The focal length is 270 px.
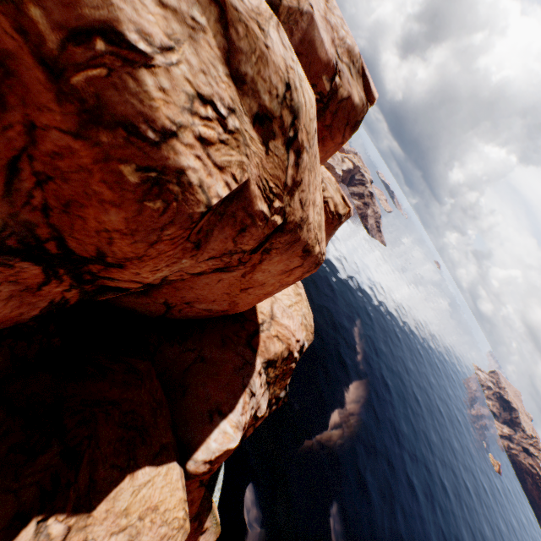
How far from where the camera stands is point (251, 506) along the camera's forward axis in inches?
1137

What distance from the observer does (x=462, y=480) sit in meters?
77.7

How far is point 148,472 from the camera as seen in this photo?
1069cm

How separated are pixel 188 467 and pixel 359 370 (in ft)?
178

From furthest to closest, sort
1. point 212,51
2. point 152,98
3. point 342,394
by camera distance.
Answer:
1. point 342,394
2. point 212,51
3. point 152,98

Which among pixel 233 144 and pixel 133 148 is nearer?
pixel 133 148

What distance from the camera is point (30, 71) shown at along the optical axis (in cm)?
412

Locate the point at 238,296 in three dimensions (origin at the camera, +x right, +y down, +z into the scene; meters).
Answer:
(-1.74, 1.42, 14.88)

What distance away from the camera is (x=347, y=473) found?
139 ft

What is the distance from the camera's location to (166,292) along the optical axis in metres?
12.4

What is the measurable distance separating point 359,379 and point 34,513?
60431 millimetres

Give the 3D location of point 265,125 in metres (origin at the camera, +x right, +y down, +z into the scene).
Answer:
(-0.14, -4.35, 8.11)

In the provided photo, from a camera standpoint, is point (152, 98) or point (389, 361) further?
point (389, 361)

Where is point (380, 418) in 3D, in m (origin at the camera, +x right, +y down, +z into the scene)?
(23.72, 31.90, 58.16)

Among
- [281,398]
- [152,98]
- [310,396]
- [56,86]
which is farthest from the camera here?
[310,396]

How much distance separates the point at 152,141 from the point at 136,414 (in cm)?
1016

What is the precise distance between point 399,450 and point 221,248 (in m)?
69.9

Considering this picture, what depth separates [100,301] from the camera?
12656 millimetres

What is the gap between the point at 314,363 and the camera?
161 feet

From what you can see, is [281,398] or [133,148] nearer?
[133,148]

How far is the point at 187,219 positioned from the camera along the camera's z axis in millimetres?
6148

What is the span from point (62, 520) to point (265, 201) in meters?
10.9

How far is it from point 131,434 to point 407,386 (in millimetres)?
85253
